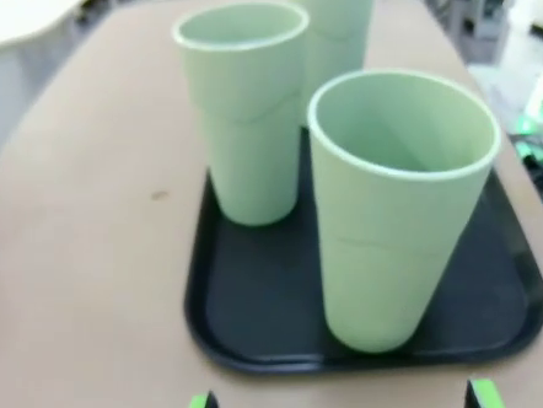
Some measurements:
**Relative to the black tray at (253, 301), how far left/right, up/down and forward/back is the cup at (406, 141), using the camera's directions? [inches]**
3.7 inches right; 3.8 inches up; 3.1 inches back.

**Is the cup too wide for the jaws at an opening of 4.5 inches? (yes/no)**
No.

